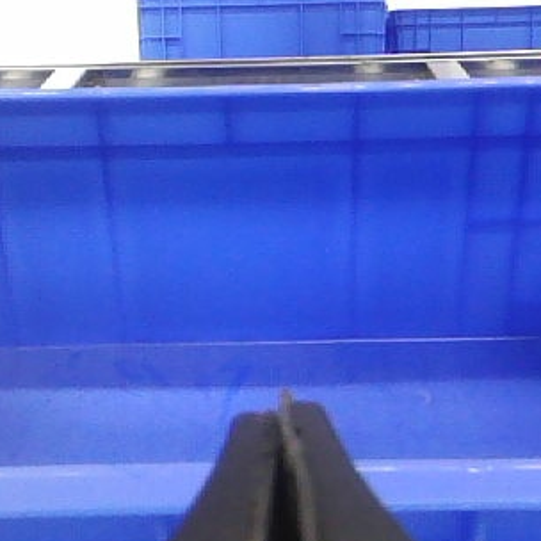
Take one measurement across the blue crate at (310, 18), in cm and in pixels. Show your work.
Physical size: about 41.8 cm
Edges: (140, 24), (385, 18)
Apparent size = sqrt((385 - 140)^2 + (24 - 18)^2) = 245 px
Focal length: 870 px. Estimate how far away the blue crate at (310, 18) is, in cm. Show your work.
Distance from the camera = focal length * physical size / apparent size = 870 * 41.8 / 245 = 148.4 cm
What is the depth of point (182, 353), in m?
0.526
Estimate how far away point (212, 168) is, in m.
0.487
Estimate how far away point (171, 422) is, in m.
0.469
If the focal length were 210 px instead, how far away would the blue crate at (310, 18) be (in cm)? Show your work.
Distance from the camera = focal length * physical size / apparent size = 210 * 41.8 / 245 = 35.8 cm
